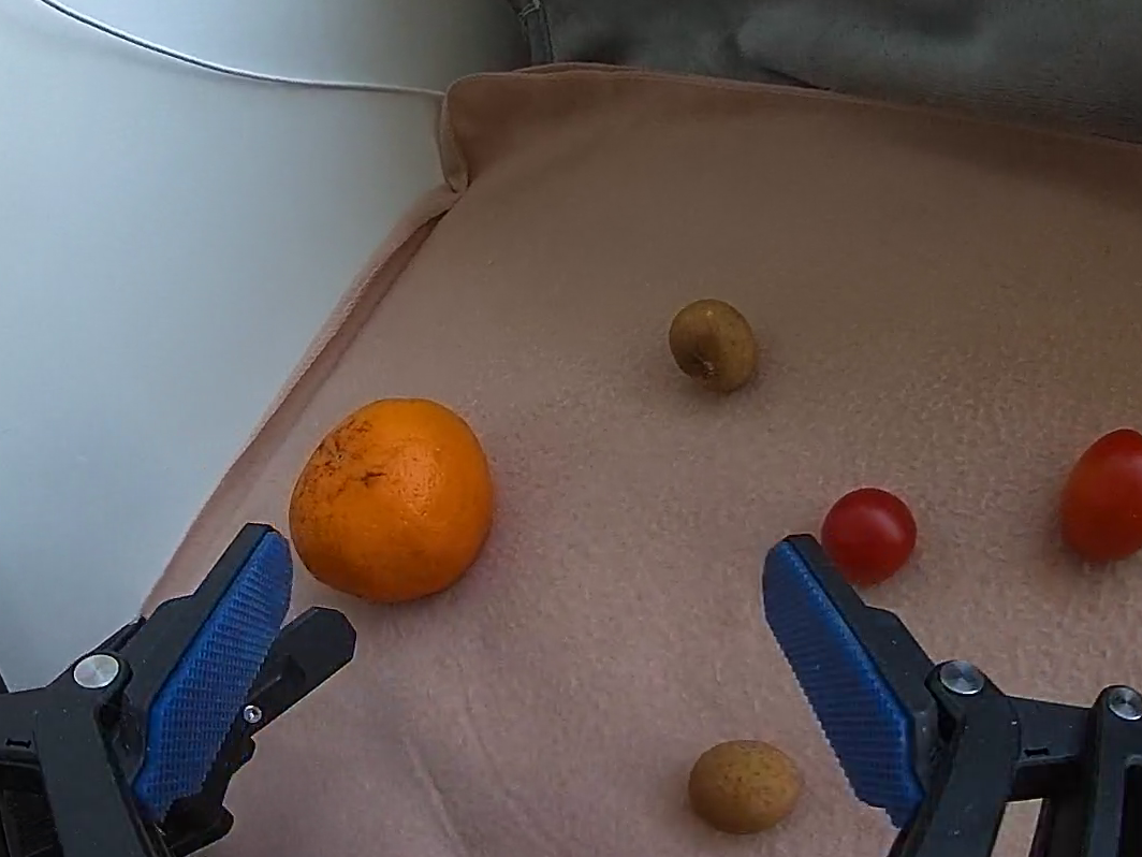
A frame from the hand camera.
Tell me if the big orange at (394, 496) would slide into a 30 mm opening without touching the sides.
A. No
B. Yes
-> A.
